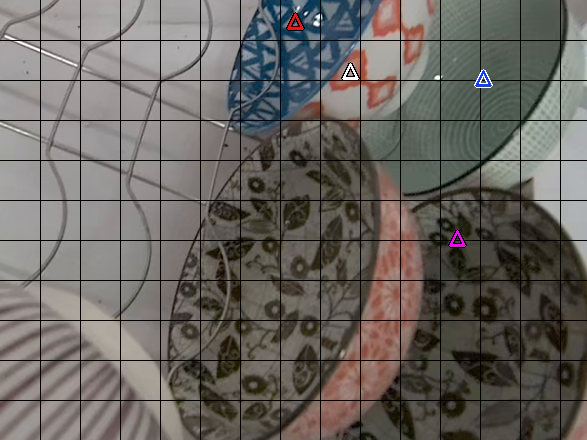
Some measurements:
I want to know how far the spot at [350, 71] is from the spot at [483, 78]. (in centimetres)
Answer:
About 8.5 cm
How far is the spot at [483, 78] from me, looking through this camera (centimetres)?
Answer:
About 28.2 cm
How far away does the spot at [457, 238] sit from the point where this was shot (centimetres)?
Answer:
About 27.0 cm
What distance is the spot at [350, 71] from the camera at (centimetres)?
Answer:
About 22.6 cm
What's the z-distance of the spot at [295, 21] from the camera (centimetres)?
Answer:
About 31.7 cm
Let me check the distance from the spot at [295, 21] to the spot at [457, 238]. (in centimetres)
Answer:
About 13.7 cm
